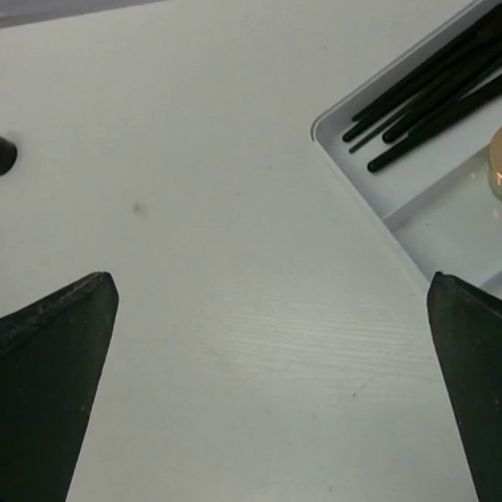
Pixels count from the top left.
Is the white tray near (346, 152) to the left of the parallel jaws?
nope
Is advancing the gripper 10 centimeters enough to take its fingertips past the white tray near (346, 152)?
nope
